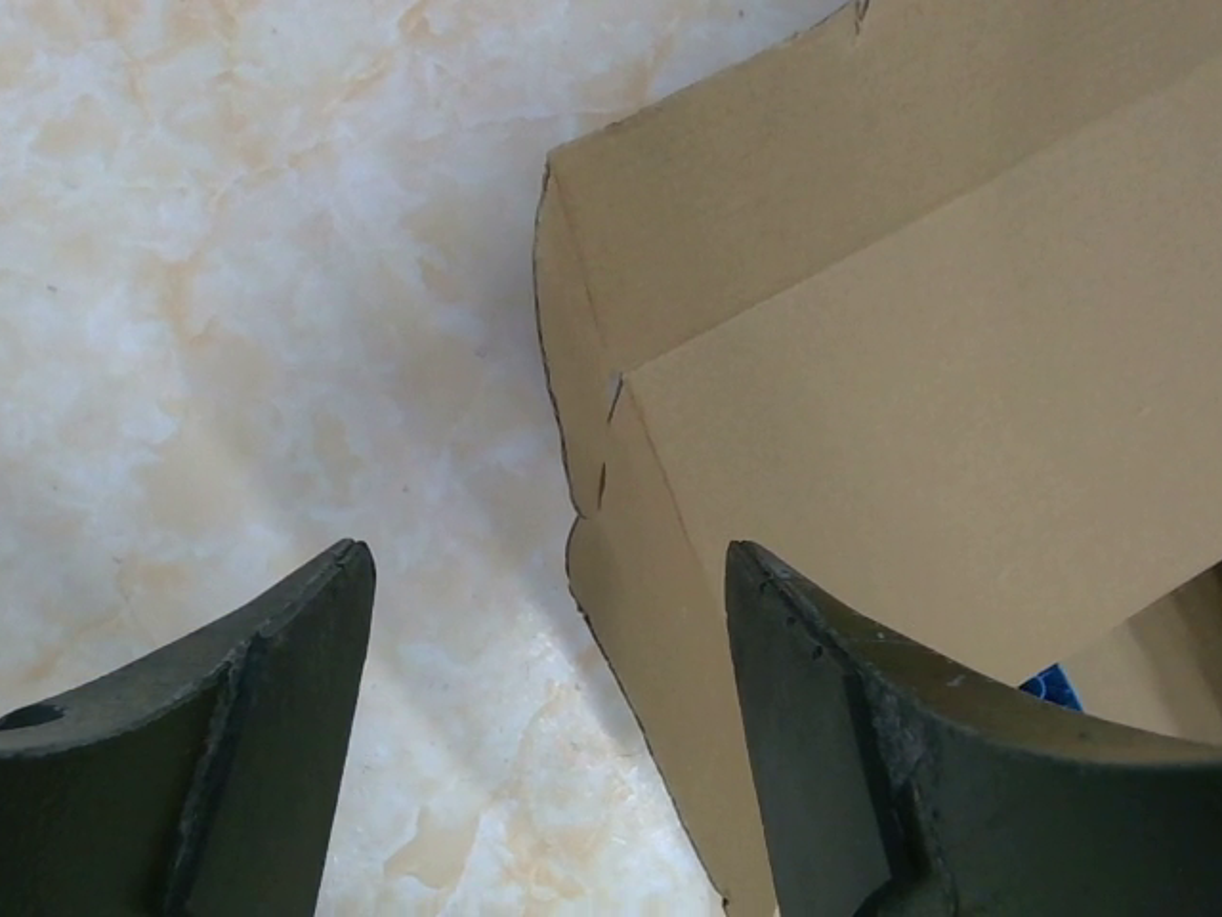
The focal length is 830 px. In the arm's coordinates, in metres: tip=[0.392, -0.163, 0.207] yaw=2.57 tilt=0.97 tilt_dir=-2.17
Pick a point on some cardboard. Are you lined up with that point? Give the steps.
Cardboard: at (940, 266)
Spot straight below the gripper: (525, 552)
Gap right in the image ≈ 0.106 m
Gap up in the image ≈ 0.077 m
Image right, in the arm's axes = (cos(yaw), sin(yaw)) = (cos(2.57), sin(2.57)) = (-0.841, 0.541)
Image up, in the arm's axes = (-sin(yaw), cos(yaw)) = (-0.541, -0.841)
Move = gap right · image right + gap up · image up = 0.106 · (-0.841, 0.541) + 0.077 · (-0.541, -0.841) = (-0.131, -0.007) m
Goal = tip + move = (0.392, -0.163) + (-0.131, -0.007) = (0.261, -0.170) m
Length of the move = √((-0.131)² + (-0.007)²) = 0.131 m
Lined up (within 0.02 m)? 0.131 ≥ 0.02, so no
